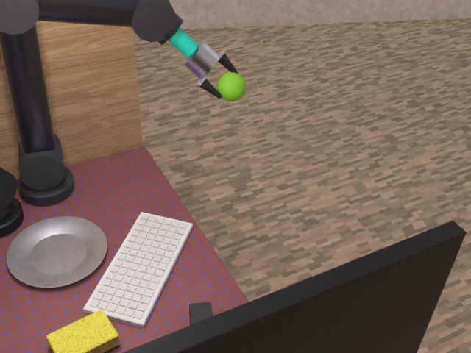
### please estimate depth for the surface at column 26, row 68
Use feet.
approximately 4.0 ft

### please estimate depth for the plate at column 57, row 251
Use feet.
approximately 4.3 ft

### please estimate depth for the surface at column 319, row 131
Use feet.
approximately 11.0 ft

